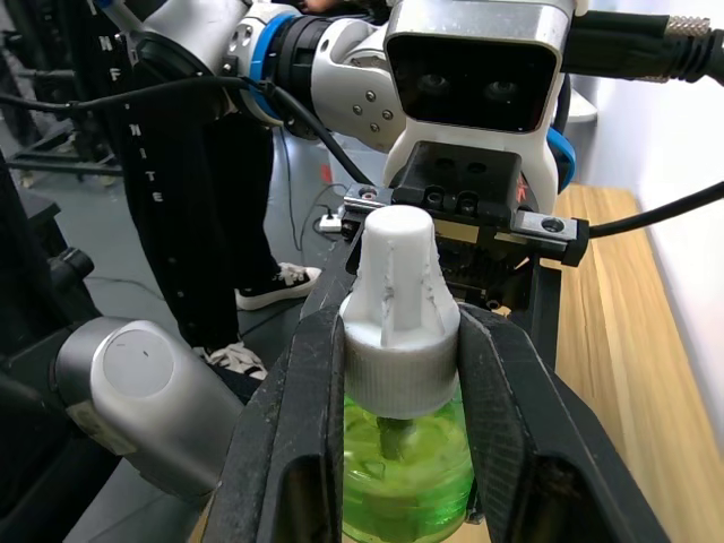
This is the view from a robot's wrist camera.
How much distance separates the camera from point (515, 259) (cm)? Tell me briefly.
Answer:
Maybe 13.1 centimeters.
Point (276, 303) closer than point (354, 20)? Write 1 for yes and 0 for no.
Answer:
0
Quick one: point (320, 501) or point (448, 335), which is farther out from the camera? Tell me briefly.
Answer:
Point (448, 335), I'd say.
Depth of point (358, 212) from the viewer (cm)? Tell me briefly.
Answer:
About 13.3 centimeters from the camera.
